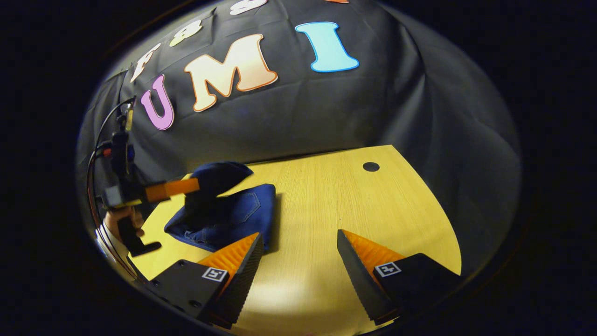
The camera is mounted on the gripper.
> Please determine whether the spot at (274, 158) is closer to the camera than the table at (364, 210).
no
